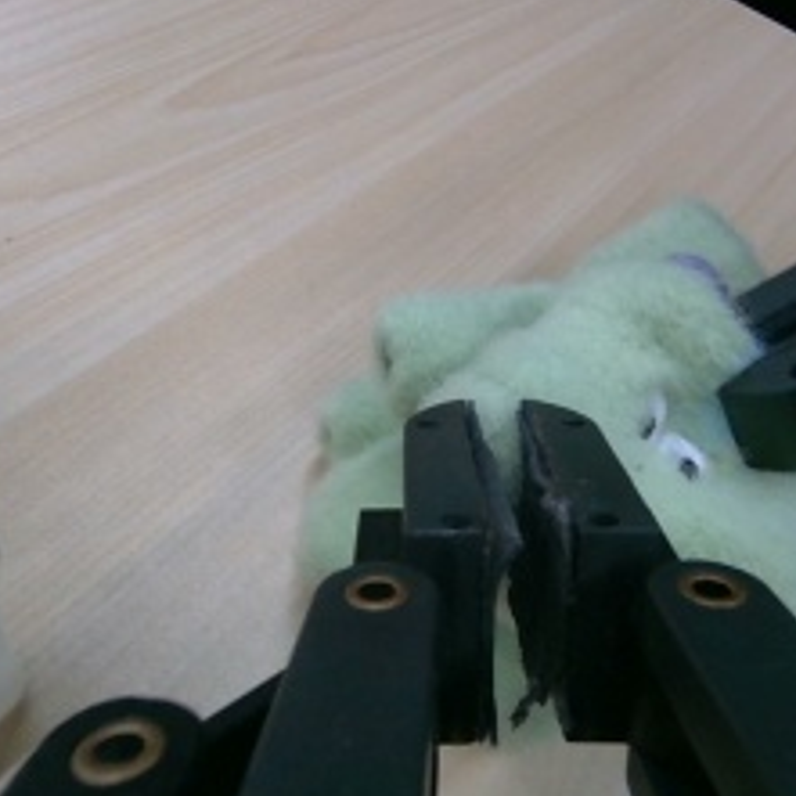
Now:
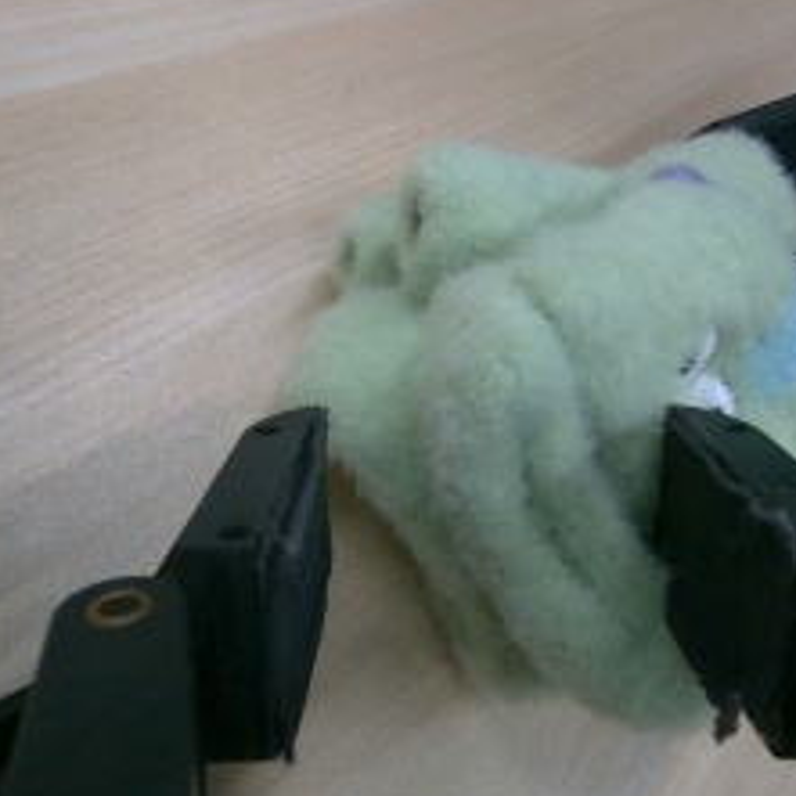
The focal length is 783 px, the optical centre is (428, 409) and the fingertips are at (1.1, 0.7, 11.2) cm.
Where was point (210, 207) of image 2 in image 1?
[220, 418]
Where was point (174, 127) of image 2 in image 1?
[183, 365]
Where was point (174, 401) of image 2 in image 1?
[218, 573]
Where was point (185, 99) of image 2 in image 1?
[187, 340]
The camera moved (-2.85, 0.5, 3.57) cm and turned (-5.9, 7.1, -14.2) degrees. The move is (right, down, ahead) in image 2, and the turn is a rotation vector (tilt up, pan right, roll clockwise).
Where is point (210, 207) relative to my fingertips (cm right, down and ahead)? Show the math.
In image 1: (220, 418)
Lens distortion: small
Corrected for the turn = (220, 418) rotated by (5.9, -7.1, 14.2) degrees = (126, 270)
Shift in x = 126 - 210 = -84 px
Pixels from centre = 126 - 428 = -302 px
Depth = (focal length * move right - pixels from centre * move ahead) / shift = (783 * (-2.85) - (-302) * 3.57) / (-84) = (-2231.55 - (-1078.14)) / (-84) = -1153.41 / (-84) = 13.7 cm
Right of the camera = (x - centre x) * depth / focal length = (210 - 428) * 13.7 / 783 = -3.8 cm
Down from the camera = (y - centre y) * depth / focal length = (207 - 409) * 13.7 / 783 = -3.5 cm
From the fingertips = (right, down, depth) - fingertips = (-3.8, -3.5, 13.7) - (1.1, 0.7, 11.2) = (-4.9, -4.2, 2.5) cm
Between the fingers? no
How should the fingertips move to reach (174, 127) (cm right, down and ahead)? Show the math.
In image 1: (183, 365)
Lens distortion: small
Corrected for the turn = (183, 365) rotated by (5.9, -7.1, 14.2) degrees = (98, 205)
Shift in y = 205 - 127 = 78 px
Pixels from centre = 205 - 409 = -204 px
Depth = (focal length * move down - pixels from centre * move ahead) / shift = (783 * 0.5 - (-204) * 3.57) / 78 = (391.5 - (-728.28)) / 78 = 1119.78 / 78 = 14.4 cm
Right of the camera = (x - centre x) * depth / focal length = (174 - 428) * 14.4 / 783 = -4.7 cm
Down from the camera = (y - centre y) * depth / focal length = (127 - 409) * 14.4 / 783 = -5.2 cm
From the fingertips = (right, down, depth) - fingertips = (-4.7, -5.2, 14.4) - (1.1, 0.7, 11.2) = (-5.8, -5.9, 3.2) cm
Between the fingers? no
